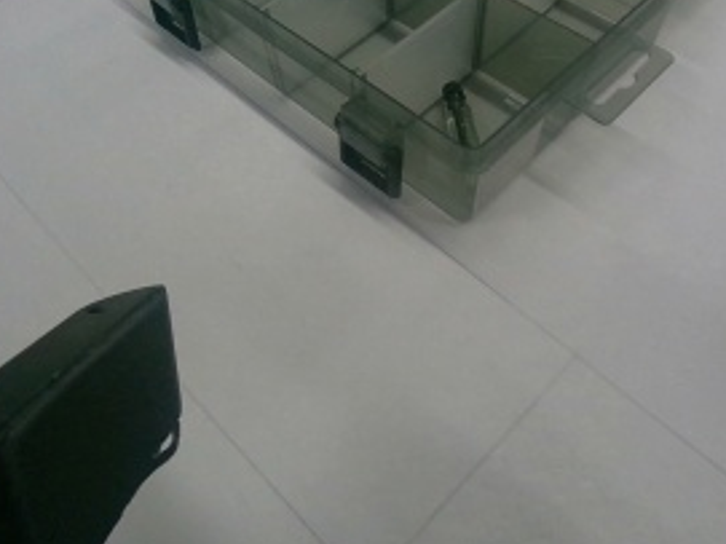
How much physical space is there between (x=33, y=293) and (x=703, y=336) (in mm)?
224

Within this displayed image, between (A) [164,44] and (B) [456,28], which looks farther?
(A) [164,44]

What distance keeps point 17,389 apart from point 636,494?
15.6cm

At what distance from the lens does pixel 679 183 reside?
206 millimetres

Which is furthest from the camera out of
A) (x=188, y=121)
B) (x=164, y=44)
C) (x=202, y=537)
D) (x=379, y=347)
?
(x=164, y=44)

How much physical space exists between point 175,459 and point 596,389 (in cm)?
12.8

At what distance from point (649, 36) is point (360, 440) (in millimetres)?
185

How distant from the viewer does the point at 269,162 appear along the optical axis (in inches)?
8.93

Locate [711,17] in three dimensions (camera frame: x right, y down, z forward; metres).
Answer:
(0.153, -0.112, 0.247)

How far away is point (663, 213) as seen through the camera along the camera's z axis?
20.1 centimetres

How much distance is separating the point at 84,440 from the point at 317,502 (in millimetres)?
108

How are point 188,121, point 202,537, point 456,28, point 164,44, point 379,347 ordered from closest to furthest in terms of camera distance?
point 202,537 < point 379,347 < point 456,28 < point 188,121 < point 164,44

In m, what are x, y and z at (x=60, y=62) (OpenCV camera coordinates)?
(-0.131, -0.091, 0.263)

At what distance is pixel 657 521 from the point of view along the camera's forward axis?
0.508ft

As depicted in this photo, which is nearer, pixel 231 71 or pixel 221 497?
pixel 221 497

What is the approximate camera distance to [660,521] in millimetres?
155

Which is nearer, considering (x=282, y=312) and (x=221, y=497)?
(x=221, y=497)

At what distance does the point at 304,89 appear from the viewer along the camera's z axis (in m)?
0.22

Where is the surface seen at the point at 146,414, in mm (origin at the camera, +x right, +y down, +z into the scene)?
(-30, 20, 83)

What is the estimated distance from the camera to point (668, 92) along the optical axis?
22.7cm

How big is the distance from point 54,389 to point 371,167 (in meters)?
0.15

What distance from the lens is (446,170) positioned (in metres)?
0.18

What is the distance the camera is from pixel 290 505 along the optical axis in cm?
16.6
